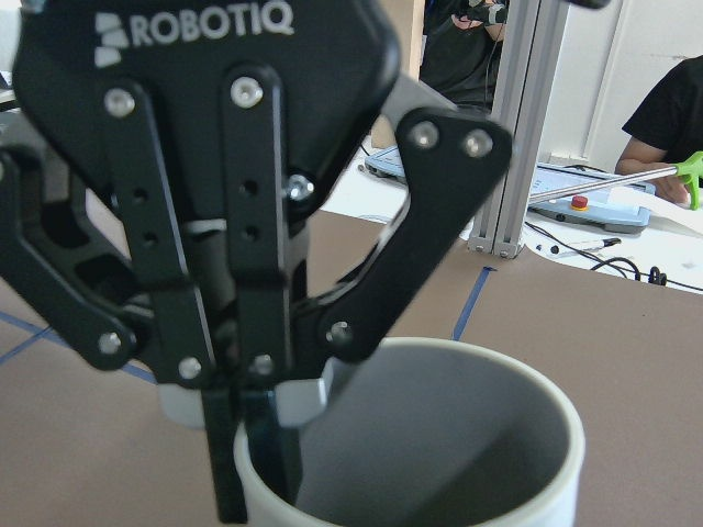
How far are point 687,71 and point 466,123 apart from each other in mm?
1474

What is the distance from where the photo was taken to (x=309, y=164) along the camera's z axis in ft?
0.318

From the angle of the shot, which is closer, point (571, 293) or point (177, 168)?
point (177, 168)

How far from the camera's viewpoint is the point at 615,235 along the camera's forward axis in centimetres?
95.8

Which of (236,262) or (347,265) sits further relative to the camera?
(347,265)

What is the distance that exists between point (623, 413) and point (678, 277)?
19.76 inches

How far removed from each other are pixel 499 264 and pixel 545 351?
170 mm

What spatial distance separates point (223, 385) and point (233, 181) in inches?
1.81

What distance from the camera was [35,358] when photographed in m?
0.505

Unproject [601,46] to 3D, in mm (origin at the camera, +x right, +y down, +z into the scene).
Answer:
(1056, -915, 2153)

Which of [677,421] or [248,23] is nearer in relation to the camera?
[248,23]

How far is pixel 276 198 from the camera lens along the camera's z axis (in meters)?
0.095

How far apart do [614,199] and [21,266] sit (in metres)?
1.108

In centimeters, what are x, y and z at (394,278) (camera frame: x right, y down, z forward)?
(0.8, 0.3, 10.0)

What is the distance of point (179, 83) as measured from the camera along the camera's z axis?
9.4 centimetres

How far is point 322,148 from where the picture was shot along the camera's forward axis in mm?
96

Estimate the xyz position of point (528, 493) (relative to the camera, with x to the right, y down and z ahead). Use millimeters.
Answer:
(48, 63, 138)

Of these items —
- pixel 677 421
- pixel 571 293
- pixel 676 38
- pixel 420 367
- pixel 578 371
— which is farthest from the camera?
pixel 676 38

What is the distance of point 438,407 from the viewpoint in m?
0.163

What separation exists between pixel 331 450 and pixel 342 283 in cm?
7.7

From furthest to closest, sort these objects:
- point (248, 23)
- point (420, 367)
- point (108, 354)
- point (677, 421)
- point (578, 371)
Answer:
1. point (578, 371)
2. point (677, 421)
3. point (420, 367)
4. point (108, 354)
5. point (248, 23)

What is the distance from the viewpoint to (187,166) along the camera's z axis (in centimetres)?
10.0

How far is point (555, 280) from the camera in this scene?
0.645 metres
